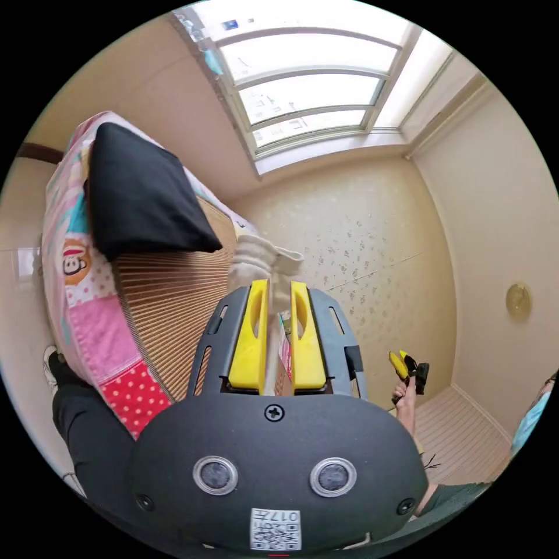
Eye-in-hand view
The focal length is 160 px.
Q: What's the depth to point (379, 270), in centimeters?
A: around 183.6 centimeters
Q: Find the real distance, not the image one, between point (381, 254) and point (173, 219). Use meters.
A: around 2.144 meters
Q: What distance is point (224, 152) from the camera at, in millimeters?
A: around 1091 millimeters
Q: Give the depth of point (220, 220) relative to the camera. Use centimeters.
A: around 97.2 centimeters
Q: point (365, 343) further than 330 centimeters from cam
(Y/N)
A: N
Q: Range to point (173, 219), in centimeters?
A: around 30.1 centimeters
